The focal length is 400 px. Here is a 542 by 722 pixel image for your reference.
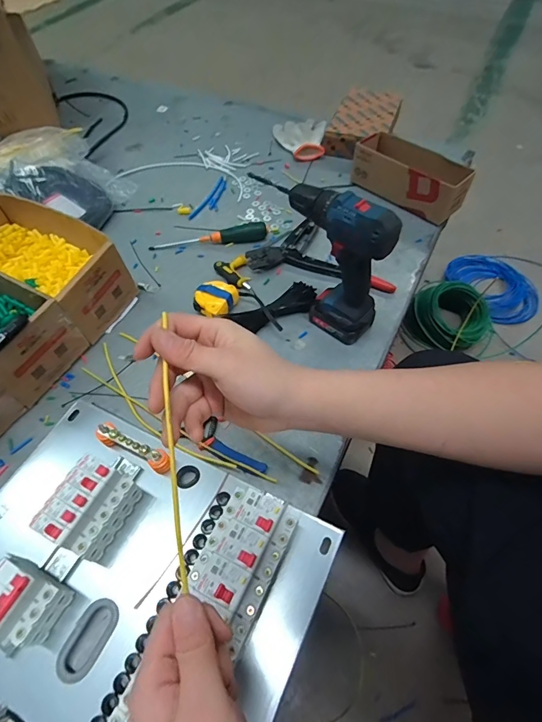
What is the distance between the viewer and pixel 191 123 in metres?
1.083

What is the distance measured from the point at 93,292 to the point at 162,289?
14.2 cm

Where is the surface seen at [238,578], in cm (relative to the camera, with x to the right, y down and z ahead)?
(-3.1, 20.7, 37.8)

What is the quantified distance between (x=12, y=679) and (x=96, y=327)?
0.442m

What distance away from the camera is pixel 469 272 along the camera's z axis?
53.07 inches

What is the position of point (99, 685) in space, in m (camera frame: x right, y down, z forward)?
(-0.167, 0.317, 0.388)

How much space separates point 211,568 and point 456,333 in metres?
0.982

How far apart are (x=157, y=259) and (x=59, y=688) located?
642 millimetres

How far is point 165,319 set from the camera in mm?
328

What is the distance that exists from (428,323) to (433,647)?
78.0 centimetres

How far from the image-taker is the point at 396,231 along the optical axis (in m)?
0.480

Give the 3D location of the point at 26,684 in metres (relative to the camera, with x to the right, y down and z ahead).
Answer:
(-0.241, 0.320, 0.393)

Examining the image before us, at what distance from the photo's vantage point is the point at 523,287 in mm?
1375

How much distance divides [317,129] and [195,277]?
0.568 metres

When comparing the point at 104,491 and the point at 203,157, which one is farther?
the point at 203,157

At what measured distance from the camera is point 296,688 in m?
0.737

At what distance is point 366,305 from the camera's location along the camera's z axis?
61.3cm

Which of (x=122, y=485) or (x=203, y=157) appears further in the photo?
(x=203, y=157)

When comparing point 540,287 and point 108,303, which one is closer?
point 108,303

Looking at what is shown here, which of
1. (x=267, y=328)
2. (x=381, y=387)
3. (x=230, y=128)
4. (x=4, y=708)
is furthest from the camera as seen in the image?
(x=230, y=128)

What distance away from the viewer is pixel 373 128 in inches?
36.77

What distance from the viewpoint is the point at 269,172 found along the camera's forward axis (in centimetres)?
92.9

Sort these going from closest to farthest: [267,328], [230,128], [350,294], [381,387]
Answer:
1. [381,387]
2. [350,294]
3. [267,328]
4. [230,128]
